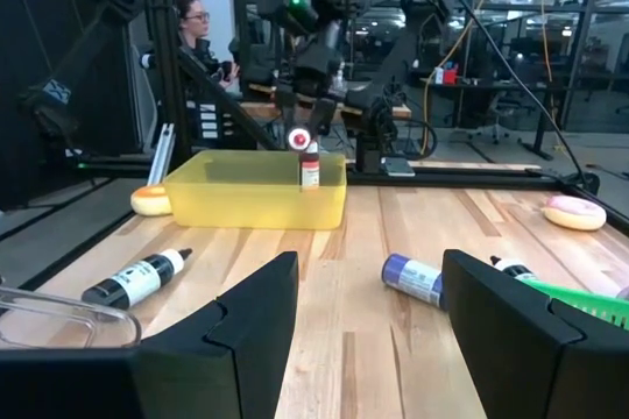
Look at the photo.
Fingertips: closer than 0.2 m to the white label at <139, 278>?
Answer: No
